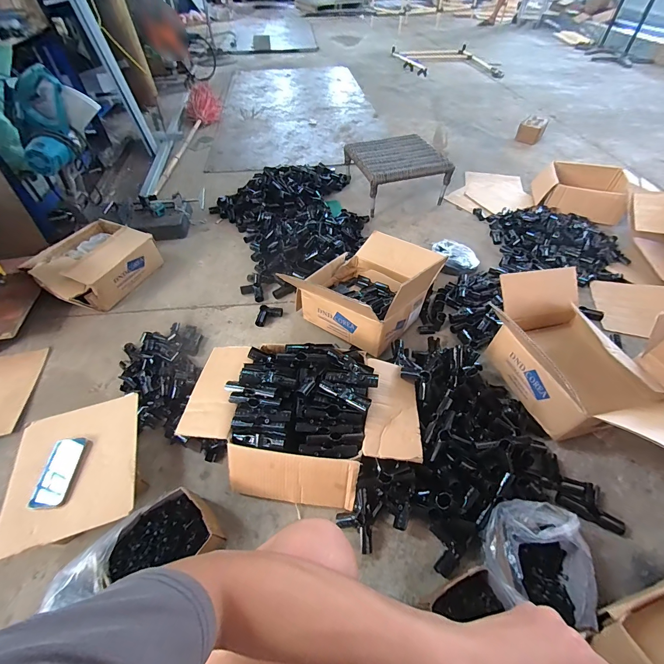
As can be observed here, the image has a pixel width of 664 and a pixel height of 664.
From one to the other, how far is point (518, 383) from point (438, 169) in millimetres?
1151

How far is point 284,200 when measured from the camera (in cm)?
159.5

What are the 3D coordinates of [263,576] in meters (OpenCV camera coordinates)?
(-0.064, 0.230, 0.301)

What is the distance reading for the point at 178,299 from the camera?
1.215 meters

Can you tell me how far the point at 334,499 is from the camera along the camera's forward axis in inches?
29.21

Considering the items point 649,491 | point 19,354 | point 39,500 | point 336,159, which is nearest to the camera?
point 39,500

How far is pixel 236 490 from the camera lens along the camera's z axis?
0.761m

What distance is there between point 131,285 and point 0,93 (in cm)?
98.0

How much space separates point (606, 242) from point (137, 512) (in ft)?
6.369

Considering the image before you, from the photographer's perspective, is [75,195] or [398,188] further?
[398,188]

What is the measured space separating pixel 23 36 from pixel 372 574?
2.312 metres

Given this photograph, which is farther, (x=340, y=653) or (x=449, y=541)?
(x=449, y=541)

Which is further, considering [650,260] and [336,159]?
[336,159]

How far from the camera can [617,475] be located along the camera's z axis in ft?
2.683

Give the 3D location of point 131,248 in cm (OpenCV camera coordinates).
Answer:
(-74.3, -31.0, 118.7)

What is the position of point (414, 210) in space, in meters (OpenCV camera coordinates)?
(0.433, -0.636, 1.676)

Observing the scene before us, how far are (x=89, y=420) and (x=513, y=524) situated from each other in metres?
0.984

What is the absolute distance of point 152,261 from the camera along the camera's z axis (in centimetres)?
127.8

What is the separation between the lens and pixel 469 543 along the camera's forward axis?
69.8cm

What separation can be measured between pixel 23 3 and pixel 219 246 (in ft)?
4.279

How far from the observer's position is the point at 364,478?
2.458 feet

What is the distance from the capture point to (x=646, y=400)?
0.806 meters

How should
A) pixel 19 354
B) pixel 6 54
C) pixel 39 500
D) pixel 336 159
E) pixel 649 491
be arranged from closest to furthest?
pixel 39 500 → pixel 649 491 → pixel 19 354 → pixel 6 54 → pixel 336 159
